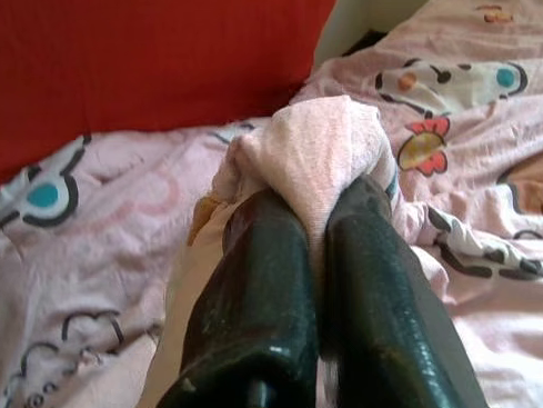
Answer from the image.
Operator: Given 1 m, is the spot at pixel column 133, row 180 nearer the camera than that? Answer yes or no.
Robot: yes
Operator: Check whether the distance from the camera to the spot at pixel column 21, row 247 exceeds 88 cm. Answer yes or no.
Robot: no
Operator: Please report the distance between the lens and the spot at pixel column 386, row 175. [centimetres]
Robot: Its depth is about 10.5 cm.
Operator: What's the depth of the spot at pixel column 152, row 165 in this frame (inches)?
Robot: It's roughly 18.6 in from the lens.
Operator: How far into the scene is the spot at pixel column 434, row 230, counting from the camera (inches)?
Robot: It's roughly 16.5 in from the lens.
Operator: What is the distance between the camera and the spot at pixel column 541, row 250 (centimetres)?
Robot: 39.5 cm or so.
